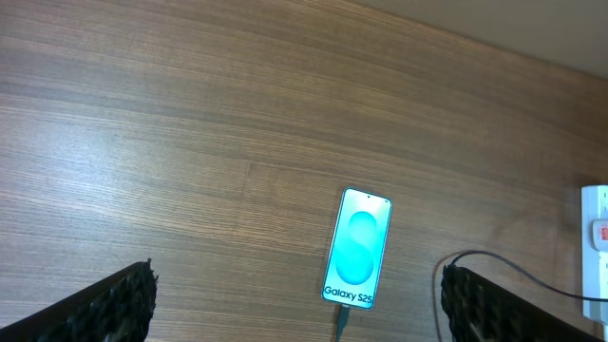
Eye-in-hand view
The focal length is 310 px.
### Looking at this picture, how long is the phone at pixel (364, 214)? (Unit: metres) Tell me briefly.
I make the phone at pixel (364, 214) about 0.145 m.

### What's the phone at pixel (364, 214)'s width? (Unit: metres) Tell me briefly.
The phone at pixel (364, 214): about 0.070 m.

